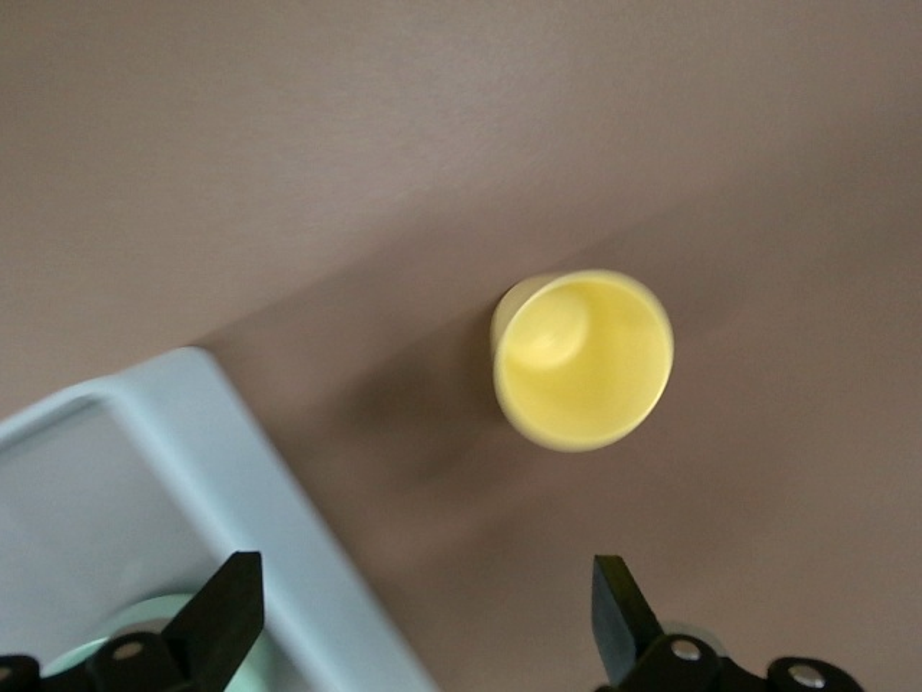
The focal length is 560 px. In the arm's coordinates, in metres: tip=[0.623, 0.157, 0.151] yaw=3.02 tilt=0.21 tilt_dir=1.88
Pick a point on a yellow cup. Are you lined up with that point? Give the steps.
Yellow cup: at (581, 338)
Going straight down, the gripper lands at: (421, 383)
Offset right in the picture ≈ 0.092 m
Offset up in the picture ≈ 0.024 m
Picture right, in the arm's axes = (cos(yaw), sin(yaw)) = (cos(3.02), sin(3.02)) = (-0.993, 0.121)
Picture up, in the arm's axes = (-sin(yaw), cos(yaw)) = (-0.121, -0.993)
Move = offset right · picture right + offset up · picture up = 0.092 · (-0.993, 0.121) + 0.024 · (-0.121, -0.993) = (-0.094, -0.013) m
New position = tip + move = (0.623, 0.157) + (-0.094, -0.013) = (0.529, 0.144) m
Length of the move = √((-0.094)² + (-0.013)²) = 0.095 m
Lined up (within 0.02 m)? 0.095 ≥ 0.02, so no
